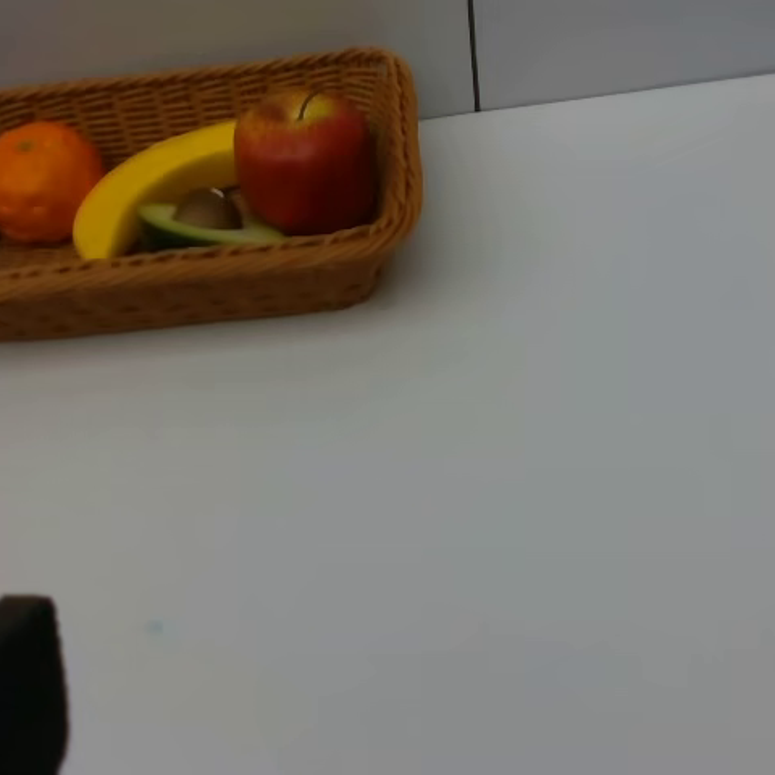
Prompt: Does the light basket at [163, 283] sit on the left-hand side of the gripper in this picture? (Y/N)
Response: Y

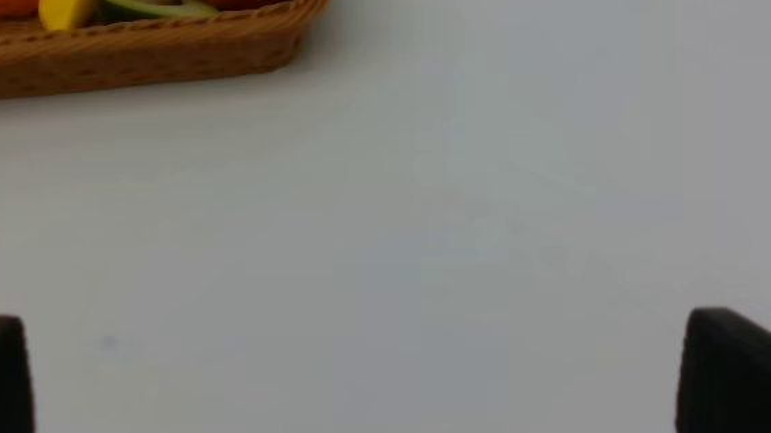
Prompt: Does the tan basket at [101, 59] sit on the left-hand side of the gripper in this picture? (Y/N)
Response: Y

